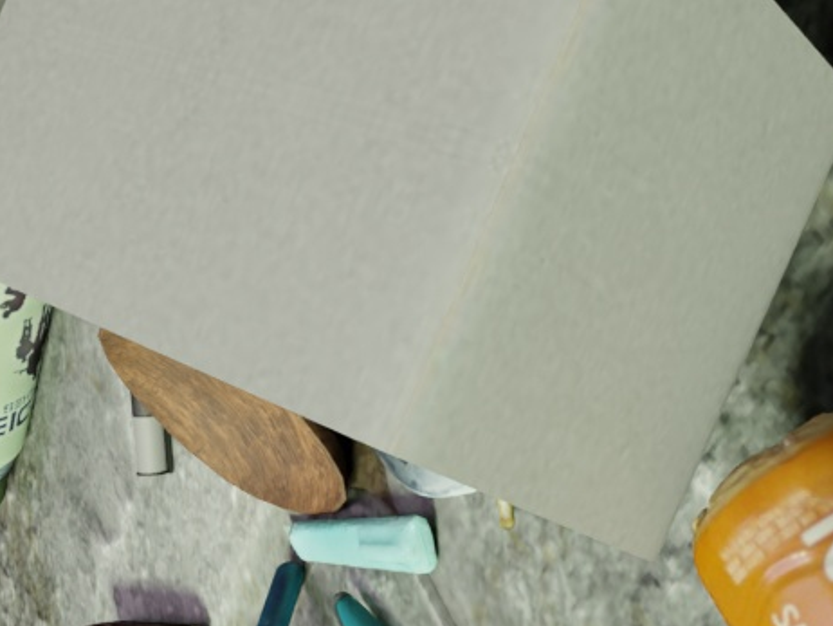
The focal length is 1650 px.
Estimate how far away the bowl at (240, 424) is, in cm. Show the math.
Edges: (104, 354), (350, 465)
Physical size ≈ 10.2 cm
Apparent size = √((350 - 104)² + (465 - 354)²) = 270 px
Depth = focal length × physical size / apparent size = 1650 × 10.2 / 270 = 62.3 cm
